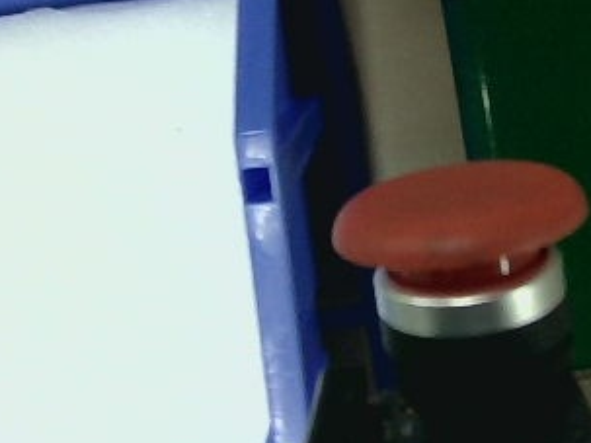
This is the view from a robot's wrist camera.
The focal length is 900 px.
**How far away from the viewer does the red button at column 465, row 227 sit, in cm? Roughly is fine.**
approximately 15 cm

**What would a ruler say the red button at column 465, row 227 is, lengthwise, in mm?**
approximately 44 mm

